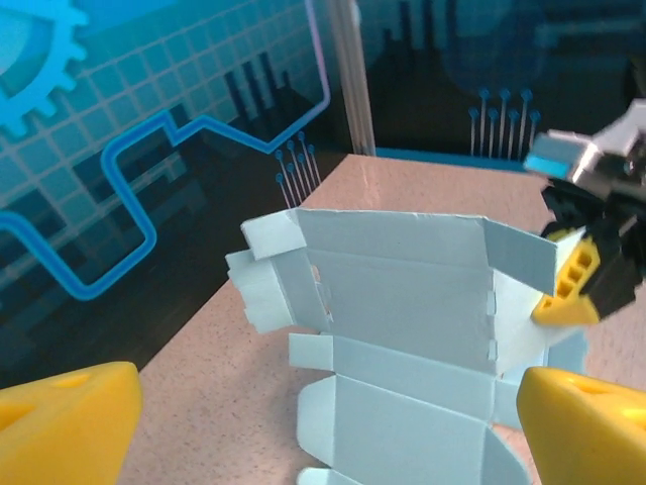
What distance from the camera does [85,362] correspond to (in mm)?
502

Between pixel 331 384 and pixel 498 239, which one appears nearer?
pixel 498 239

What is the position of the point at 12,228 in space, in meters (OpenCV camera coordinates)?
(-0.329, -0.014, 0.412)

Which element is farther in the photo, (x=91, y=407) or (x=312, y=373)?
(x=312, y=373)

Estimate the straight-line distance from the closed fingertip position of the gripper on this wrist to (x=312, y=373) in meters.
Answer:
0.44

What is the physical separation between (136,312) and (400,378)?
0.39 metres

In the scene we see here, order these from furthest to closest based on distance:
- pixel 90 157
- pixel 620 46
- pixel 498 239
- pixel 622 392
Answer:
1. pixel 620 46
2. pixel 90 157
3. pixel 498 239
4. pixel 622 392

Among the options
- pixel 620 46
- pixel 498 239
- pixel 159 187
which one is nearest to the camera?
pixel 498 239

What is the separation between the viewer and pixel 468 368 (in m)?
0.30

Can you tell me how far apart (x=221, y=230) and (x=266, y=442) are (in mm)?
337

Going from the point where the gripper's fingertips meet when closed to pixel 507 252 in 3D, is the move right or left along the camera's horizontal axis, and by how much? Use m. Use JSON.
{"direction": "right", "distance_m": 0.105}

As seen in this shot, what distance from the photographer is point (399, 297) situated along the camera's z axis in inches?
11.89

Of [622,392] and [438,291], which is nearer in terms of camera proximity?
[622,392]

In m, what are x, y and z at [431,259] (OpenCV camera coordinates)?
(0.074, 0.012, 0.266)

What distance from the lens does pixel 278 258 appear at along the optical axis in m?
0.36

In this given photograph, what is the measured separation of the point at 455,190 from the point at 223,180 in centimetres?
42.6

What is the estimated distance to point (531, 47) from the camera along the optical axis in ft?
2.14

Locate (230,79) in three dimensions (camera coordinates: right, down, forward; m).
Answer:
(-0.144, -0.253, 0.609)

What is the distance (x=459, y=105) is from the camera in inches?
30.74

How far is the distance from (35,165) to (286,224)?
12.00 inches

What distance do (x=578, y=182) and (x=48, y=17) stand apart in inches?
19.98

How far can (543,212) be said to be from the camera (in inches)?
25.49

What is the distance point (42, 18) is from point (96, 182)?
0.570 feet

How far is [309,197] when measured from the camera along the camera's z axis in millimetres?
830

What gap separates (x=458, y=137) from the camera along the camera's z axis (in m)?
0.83

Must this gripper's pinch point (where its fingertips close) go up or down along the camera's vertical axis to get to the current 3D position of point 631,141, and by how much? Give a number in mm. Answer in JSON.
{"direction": "up", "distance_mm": 89}

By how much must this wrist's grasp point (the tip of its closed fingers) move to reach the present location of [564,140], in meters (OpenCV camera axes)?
(0.144, -0.095, 0.141)
